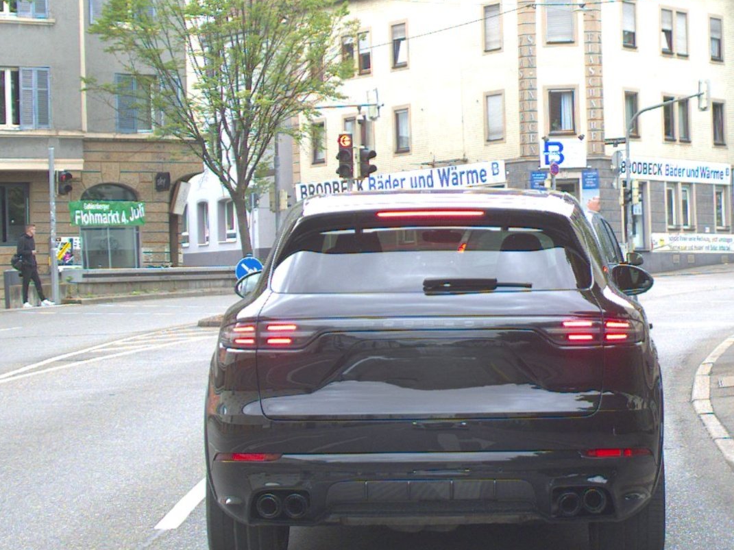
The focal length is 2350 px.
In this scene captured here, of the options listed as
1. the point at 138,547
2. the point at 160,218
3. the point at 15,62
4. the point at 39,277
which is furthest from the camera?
the point at 15,62

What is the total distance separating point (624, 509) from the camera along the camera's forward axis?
940cm

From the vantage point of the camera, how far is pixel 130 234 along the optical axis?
198 ft

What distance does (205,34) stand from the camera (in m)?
66.6

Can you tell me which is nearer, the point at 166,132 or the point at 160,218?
the point at 160,218

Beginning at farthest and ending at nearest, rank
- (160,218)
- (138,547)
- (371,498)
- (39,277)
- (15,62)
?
(15,62) → (160,218) → (39,277) → (138,547) → (371,498)

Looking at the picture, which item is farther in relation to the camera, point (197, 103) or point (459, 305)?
point (197, 103)

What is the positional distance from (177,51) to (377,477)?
57.6 metres

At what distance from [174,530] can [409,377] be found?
2950 mm

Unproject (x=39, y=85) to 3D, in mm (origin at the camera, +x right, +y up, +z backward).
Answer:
(-10059, 5796, -72536)

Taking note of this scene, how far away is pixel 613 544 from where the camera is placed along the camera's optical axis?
995 cm

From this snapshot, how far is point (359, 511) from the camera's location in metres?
9.27

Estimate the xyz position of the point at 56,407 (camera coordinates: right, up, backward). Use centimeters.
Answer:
(-263, -112, -2006)

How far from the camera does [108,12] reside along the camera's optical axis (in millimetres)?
70313

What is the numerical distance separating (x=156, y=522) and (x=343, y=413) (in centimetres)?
311

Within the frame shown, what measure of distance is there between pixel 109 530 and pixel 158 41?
180ft

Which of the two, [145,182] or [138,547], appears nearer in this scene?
[138,547]

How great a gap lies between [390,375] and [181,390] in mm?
12341

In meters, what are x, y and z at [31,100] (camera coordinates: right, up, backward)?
(-9.68, 5.00, -68.07)

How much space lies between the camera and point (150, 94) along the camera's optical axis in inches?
2633

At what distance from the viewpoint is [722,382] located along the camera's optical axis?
20.5 metres

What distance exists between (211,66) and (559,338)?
63427 mm

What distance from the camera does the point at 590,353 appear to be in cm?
922
